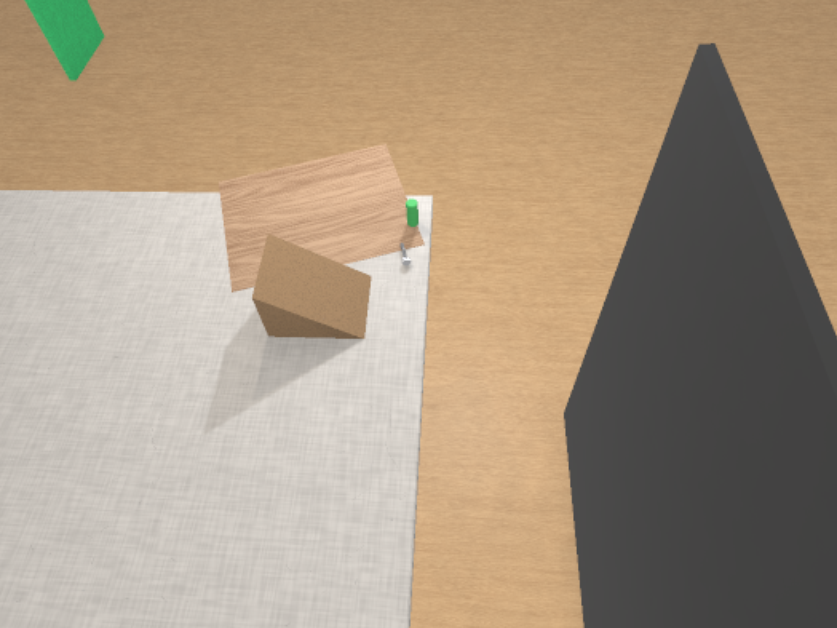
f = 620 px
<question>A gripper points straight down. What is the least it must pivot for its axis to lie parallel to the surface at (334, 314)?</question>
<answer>about 55°</answer>
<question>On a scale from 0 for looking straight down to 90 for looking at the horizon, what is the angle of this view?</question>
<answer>about 33°</answer>
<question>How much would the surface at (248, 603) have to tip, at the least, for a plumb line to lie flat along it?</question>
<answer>about 90°</answer>
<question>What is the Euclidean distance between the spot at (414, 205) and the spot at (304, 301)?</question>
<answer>about 0.242 m</answer>
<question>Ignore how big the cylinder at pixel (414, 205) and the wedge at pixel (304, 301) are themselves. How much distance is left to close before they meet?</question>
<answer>about 0.116 m</answer>
